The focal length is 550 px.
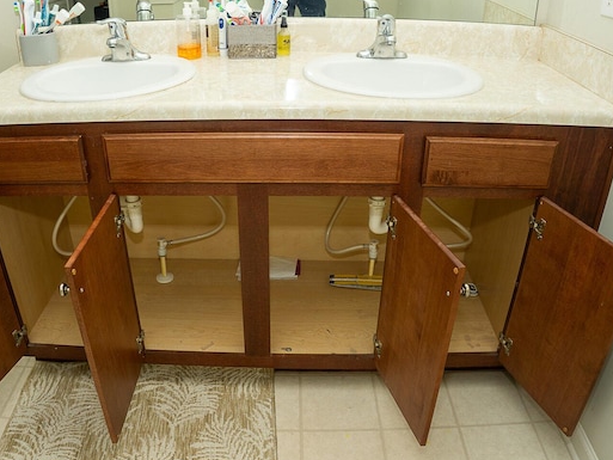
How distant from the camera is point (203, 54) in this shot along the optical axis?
1592 millimetres

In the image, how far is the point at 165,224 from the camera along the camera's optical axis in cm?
192

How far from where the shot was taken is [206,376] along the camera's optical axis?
1611mm

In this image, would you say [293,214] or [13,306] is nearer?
[13,306]

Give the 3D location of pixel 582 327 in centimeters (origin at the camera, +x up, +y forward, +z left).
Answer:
(-21, 119, -58)

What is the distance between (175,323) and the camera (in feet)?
5.42

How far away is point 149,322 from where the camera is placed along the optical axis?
65.2 inches

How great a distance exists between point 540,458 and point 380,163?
0.84 metres

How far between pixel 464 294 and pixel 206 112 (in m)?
0.68

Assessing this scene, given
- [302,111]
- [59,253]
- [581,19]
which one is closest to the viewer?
[302,111]

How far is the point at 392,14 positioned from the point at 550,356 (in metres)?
1.02

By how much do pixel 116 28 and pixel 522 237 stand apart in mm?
1208

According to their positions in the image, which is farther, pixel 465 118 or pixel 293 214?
pixel 293 214

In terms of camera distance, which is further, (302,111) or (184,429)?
(184,429)

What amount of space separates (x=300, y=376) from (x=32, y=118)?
3.25ft

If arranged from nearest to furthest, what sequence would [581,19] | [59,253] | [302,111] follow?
[302,111] → [581,19] → [59,253]

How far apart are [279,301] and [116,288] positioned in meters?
0.60

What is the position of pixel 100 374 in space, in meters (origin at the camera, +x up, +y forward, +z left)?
(-0.31, 1.18, 0.45)

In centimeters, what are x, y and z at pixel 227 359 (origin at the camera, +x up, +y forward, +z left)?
(-36, 154, 22)

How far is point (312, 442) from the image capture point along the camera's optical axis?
1.42m

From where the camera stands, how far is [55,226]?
5.54 ft

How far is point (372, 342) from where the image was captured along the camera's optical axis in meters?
1.58

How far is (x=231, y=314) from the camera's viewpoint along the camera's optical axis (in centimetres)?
170
